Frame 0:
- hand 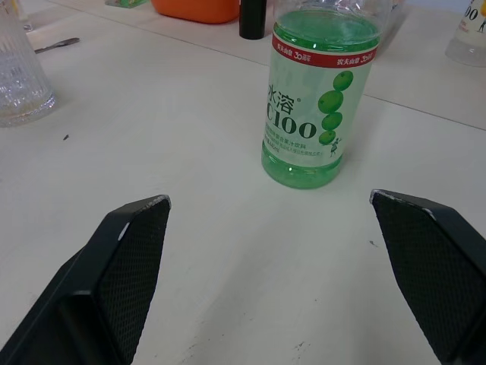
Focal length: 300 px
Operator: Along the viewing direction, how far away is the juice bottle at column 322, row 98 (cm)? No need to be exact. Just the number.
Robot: 17
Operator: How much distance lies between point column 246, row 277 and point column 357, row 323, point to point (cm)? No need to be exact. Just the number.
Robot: 6
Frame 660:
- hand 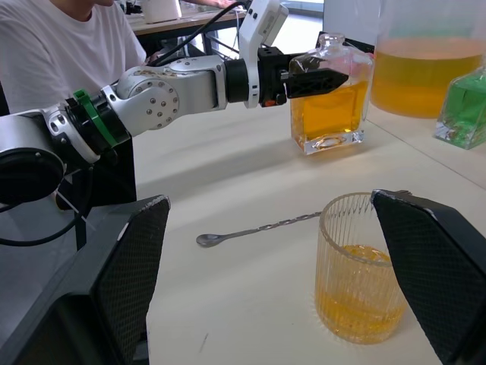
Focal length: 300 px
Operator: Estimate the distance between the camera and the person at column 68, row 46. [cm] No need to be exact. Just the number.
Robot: 78
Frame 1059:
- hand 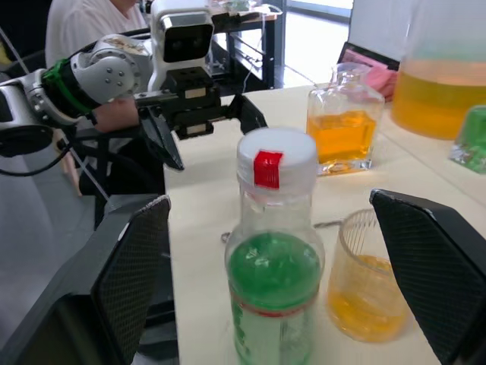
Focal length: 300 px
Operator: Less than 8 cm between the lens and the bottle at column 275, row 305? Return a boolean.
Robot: False
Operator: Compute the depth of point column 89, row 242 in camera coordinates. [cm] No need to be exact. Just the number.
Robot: 7
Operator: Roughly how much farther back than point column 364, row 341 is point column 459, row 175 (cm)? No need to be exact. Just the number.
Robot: 19
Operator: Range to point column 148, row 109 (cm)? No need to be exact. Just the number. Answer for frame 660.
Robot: 31
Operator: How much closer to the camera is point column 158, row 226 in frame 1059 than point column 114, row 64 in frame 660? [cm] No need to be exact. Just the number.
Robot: 80
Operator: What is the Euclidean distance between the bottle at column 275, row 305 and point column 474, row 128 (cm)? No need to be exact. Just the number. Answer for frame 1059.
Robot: 43
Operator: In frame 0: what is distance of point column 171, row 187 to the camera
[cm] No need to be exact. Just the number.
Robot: 22
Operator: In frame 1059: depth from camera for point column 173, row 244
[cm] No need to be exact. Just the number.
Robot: 35
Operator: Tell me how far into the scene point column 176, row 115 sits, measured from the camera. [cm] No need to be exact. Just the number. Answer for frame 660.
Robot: 33
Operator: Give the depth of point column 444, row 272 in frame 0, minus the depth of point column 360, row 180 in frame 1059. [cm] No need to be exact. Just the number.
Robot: -37
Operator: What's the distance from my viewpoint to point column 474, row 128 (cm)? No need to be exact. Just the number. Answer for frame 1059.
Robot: 42
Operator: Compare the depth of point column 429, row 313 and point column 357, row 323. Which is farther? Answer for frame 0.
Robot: point column 357, row 323
